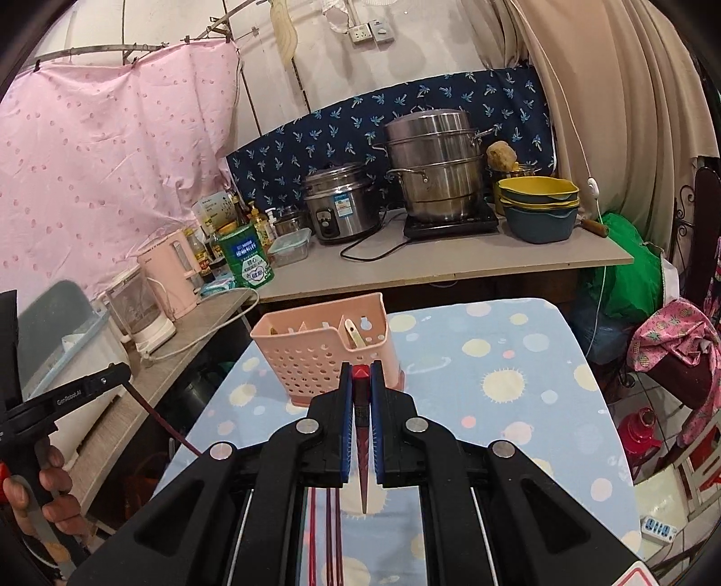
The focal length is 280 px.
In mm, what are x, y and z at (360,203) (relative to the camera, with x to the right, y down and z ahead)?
(-7, -338, 913)

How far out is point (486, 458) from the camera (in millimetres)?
59

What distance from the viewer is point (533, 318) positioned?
44.4 cm

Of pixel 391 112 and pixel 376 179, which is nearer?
pixel 391 112

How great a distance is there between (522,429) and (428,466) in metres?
0.313

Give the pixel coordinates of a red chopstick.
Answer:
(362,433)

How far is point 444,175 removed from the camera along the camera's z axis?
2.225 ft

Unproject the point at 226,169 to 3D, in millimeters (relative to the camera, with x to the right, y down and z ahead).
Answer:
(-686, -677, 1178)

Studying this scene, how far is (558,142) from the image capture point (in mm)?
698

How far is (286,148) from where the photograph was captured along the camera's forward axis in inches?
42.78

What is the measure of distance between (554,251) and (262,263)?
828 millimetres

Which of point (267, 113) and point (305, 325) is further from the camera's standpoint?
point (267, 113)

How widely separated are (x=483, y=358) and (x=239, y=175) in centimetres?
135.4

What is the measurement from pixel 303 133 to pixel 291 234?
464mm

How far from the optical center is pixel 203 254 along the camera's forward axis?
104.4cm

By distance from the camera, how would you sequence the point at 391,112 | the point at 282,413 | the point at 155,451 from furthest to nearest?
the point at 391,112 → the point at 155,451 → the point at 282,413

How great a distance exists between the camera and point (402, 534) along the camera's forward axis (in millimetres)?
218

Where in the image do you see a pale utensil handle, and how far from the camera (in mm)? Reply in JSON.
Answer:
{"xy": [354, 336], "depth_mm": 396}

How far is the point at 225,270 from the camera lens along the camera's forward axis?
97.9cm
